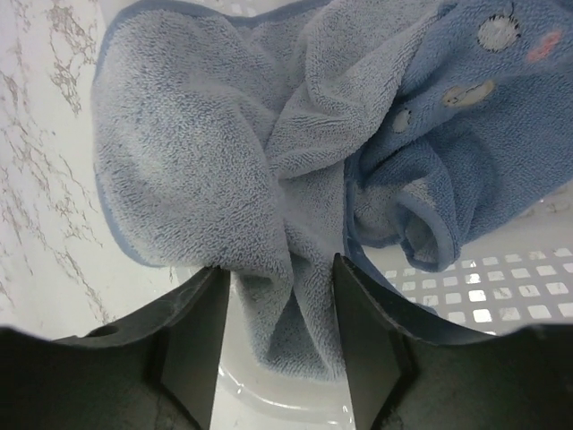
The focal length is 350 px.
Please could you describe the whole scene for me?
A white plastic basket with small rectangular holes sits on a white surface with grey marbling. A soft blue-grey cloth and a darker blue cloth with pale spots lie bunched up in and over it. Two dark gripper fingers reach in from the bottom of the view.

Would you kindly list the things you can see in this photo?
I can see a blue-grey cloth, a darker blue cloth with spots, a white plastic basket, a marbled surface and dark gripper fingers.

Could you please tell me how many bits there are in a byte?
Eight bits

Give the depth of the surface at (x=187, y=160) relative to the camera.
About 5.3 inches

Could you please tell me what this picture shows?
The picture shows a dark two-fingered gripper at a blue-grey cloth, with another blue cloth and a white plastic basket on a marbled surface.

What's the camera depth reading for the surface at (x=297, y=365)?
About 5.6 inches

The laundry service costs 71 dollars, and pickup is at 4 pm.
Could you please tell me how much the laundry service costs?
The laundry service costs 71 dollars.

Find the difference in distance from the camera, the surface at (x=455, y=34) versus the surface at (x=148, y=356).
About 3.3 inches

